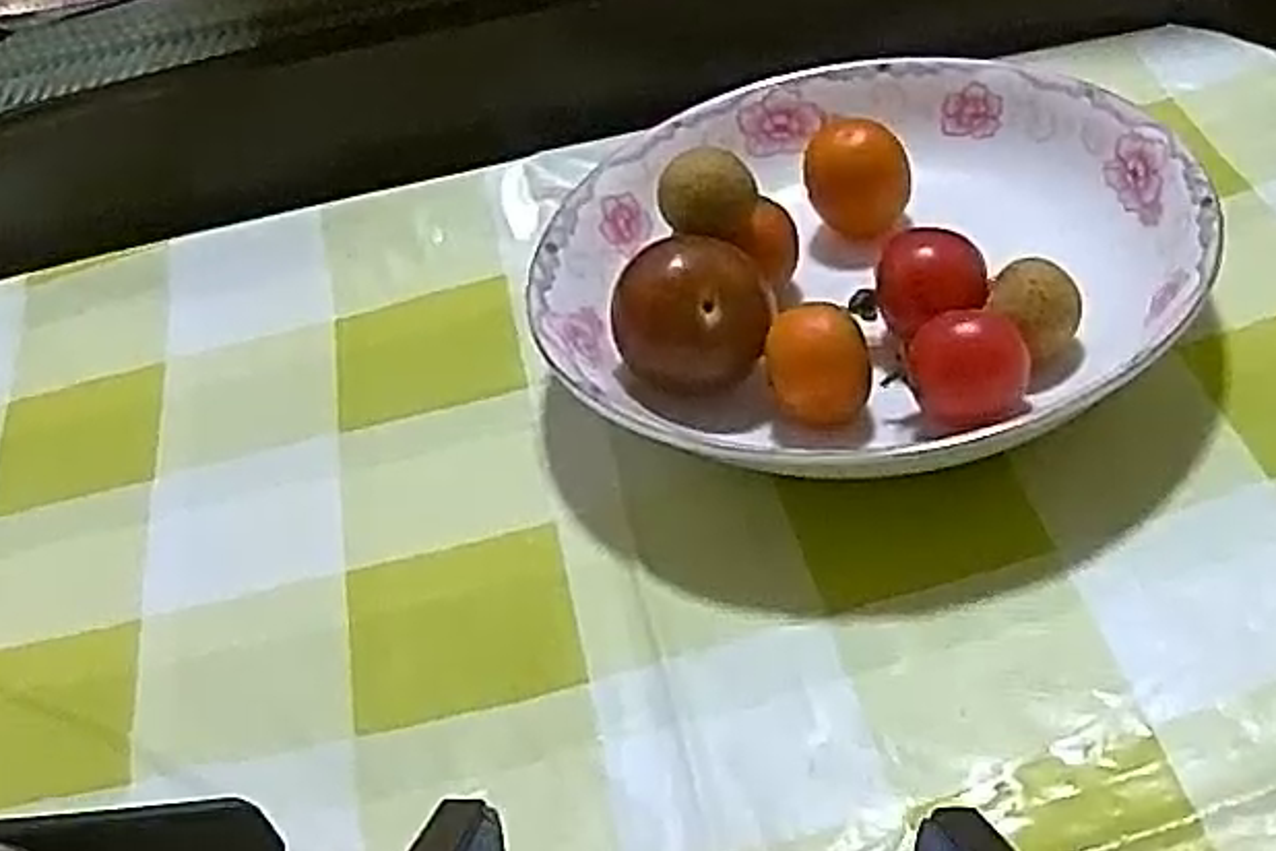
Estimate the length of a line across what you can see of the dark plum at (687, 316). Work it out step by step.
Actual size: about 3.9 cm
Edge pixels: (612, 295), (761, 338)
Apparent size = sqrt((761 - 612)^2 + (338 - 295)^2) = 155 px
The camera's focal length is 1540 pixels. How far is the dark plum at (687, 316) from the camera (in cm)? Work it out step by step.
Depth = focal length * actual size / apparent size = 1540 * 3.9 / 155 = 38.7 cm
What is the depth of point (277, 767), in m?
0.331
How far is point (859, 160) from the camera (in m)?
0.422
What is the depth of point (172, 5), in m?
0.498
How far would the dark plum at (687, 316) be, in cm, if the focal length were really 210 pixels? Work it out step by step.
Depth = focal length * actual size / apparent size = 210 * 3.9 / 155 = 5.3 cm
